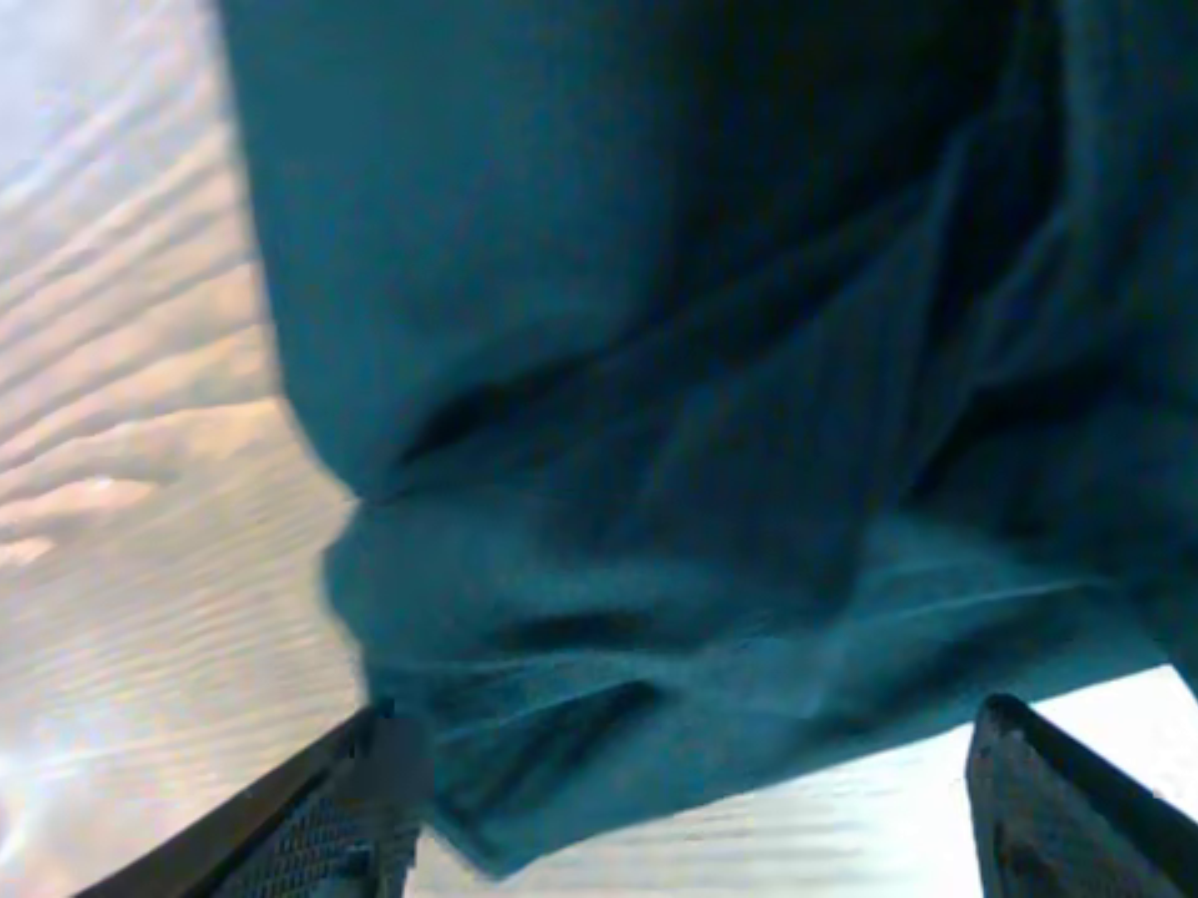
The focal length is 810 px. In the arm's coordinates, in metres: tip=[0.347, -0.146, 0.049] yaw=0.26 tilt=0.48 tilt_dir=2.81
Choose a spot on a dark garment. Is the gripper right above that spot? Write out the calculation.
Dark garment: at (877, 337)
Spot straight below the gripper: (774, 612)
Error right in the image: about 0.013 m
Error up in the image: about 0.044 m
Image right, in the arm's axes = (cos(yaw), sin(yaw)) = (cos(0.26), sin(0.26)) = (0.966, 0.257)
Image up, in the arm's axes = (-sin(yaw), cos(yaw)) = (-0.257, 0.966)
Move = error right * image right + error up * image up = 0.013 * (0.966, 0.257) + 0.044 * (-0.257, 0.966) = (0.001, 0.046) m
Goal = tip + move = (0.347, -0.146) + (0.001, 0.046) = (0.348, -0.100) m
Length of the move = sqrt(0.001^2 + 0.046^2) = 0.046 m
Lined up (within 0.02 m)? 0.046 >= 0.02, so no
